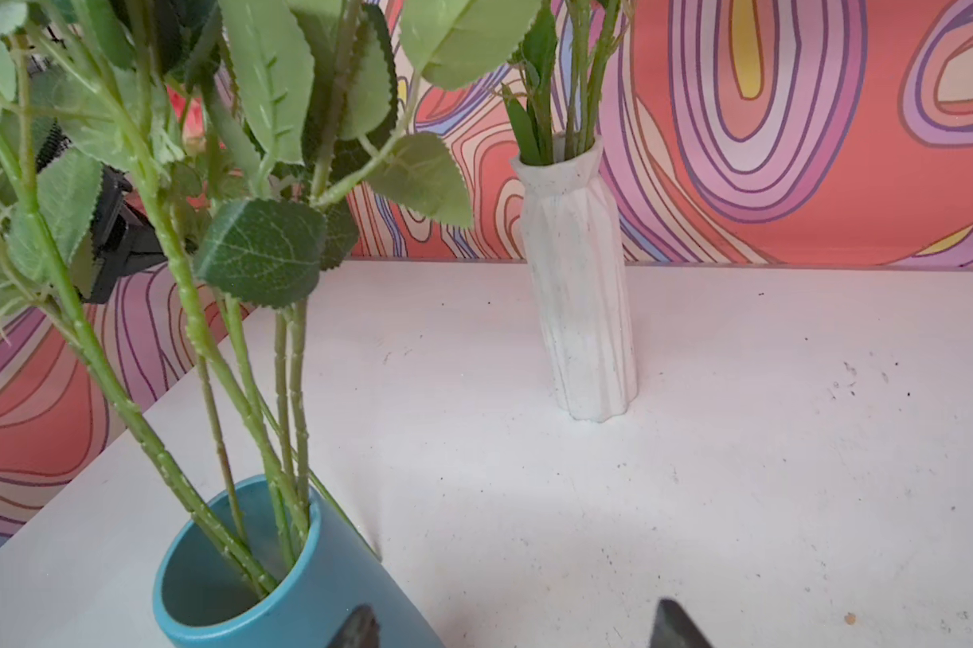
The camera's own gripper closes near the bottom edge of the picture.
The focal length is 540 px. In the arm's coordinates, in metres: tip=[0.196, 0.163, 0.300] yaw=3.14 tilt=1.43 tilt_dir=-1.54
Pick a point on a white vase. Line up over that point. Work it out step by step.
White vase: at (571, 225)
Where the gripper would land: below the picture
Error right in the picture ≈ 0.025 m
Error up in the picture ≈ 0.328 m
Picture right, in the arm's axes = (cos(yaw), sin(yaw)) = (cos(3.14), sin(3.14)) = (-1.000, 0.002)
Picture up, in the arm's axes = (-sin(yaw), cos(yaw)) = (-0.002, -1.000)
Move = error right × picture right + error up × picture up = 0.025 × (-1.000, 0.002) + 0.328 × (-0.002, -1.000) = (-0.026, -0.328) m
New position = tip + move = (0.196, 0.163) + (-0.026, -0.328) = (0.170, -0.165) m
Length of the move = √((-0.026)² + (-0.328)²) = 0.329 m
Lined up to begin with (within 0.02 m)? 0.329 ≥ 0.02, so no
